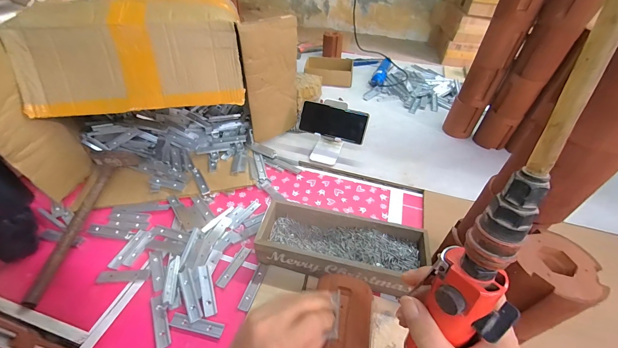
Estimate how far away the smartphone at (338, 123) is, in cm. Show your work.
Opposite edges: (300, 114), (366, 129)
True size across the line of sight ≈ 16.3 cm
Size in the image = √((366 - 300)² + (129 - 114)²) = 68 px
Focal length ≈ 260 px
Distance = focal length · true size / size in the image = 260 · 16.3 / 68 = 62.3 cm
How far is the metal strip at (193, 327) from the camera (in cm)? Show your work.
Opposite edges: (172, 318), (222, 332)
True size across the line of sight ≈ 7.7 cm
Size in the image = √((222 - 172)² + (332 - 318)²) = 52 px
Distance = focal length · true size / size in the image = 260 · 7.7 / 52 = 38.5 cm
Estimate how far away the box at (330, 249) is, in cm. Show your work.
Opposite edges: (258, 230), (425, 265)
True size across the line of sight ≈ 29.4 cm
Size in the image = √((425 - 258)² + (265 - 230)²) = 171 px
Distance = focal length · true size / size in the image = 260 · 29.4 / 171 = 44.7 cm
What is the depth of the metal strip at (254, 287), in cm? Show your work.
Opposite edges: (263, 263), (242, 311)
True size across the line of sight ≈ 8.4 cm
Size in the image = √((263 - 242)² + (311 - 263)²) = 52 px
Distance = focal length · true size / size in the image = 260 · 8.4 / 52 = 42.0 cm
